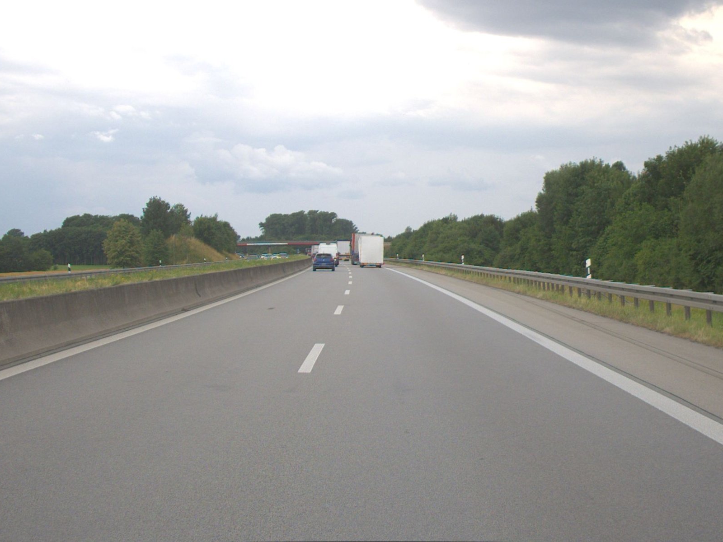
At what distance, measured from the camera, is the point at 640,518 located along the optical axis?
8.80 m

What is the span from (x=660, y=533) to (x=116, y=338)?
60.1 ft

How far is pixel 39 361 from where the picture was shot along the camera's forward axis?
20354 millimetres

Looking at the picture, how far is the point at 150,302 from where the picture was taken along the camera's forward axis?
32.7 metres

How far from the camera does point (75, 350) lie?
2275cm

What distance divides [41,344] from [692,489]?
45.7 ft

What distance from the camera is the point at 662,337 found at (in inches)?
1037

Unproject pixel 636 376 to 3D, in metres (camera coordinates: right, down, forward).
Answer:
(3.28, 1.25, 18.51)

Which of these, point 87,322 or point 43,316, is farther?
point 87,322

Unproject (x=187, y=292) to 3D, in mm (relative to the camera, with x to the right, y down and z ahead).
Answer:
(-4392, 542, 39105)

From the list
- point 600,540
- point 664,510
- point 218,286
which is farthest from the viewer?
point 218,286

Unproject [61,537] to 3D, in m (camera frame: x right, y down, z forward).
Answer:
(-1.59, 1.40, 8.20)

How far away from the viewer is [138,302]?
31.2 m

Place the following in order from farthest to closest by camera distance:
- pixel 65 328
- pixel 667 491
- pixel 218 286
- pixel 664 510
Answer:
pixel 218 286
pixel 65 328
pixel 667 491
pixel 664 510

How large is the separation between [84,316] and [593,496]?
17188mm

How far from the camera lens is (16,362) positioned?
20.1 meters

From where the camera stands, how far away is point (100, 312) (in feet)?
88.6

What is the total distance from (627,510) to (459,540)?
5.05 ft

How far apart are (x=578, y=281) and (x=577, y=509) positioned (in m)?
39.5

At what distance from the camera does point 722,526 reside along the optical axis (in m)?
8.48

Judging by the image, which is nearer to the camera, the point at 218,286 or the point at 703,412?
the point at 703,412

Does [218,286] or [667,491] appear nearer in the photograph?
[667,491]

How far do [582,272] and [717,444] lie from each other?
37.4m
